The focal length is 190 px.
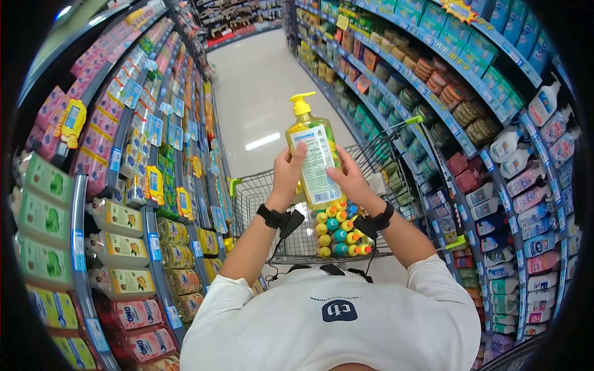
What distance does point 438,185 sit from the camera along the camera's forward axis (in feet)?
3.246

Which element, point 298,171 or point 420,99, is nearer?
point 298,171

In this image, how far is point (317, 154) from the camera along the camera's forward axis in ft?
1.188

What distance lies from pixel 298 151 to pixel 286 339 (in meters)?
0.315

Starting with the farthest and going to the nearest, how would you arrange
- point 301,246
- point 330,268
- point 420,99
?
point 301,246
point 420,99
point 330,268

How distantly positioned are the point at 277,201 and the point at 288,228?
77mm

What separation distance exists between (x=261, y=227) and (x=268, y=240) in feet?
0.118

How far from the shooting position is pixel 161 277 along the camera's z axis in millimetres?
459

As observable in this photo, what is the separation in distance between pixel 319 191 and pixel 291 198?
0.060 m

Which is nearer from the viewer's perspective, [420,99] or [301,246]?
[420,99]

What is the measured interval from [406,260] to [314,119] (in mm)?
384

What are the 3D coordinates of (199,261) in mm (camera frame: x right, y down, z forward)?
(-460, 363, 755)

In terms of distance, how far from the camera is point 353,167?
15.37 inches

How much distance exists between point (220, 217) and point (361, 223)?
105.4cm

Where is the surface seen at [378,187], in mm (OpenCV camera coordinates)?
(378, 19, 826)

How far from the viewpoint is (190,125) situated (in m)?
1.238

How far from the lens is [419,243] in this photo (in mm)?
350

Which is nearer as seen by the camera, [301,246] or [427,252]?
[427,252]

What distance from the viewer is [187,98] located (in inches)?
51.83

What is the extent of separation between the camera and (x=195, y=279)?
66.2 centimetres

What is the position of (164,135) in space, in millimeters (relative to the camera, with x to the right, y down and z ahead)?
(-755, -275, 870)

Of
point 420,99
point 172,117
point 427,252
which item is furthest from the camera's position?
point 172,117

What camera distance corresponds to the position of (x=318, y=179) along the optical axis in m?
0.378
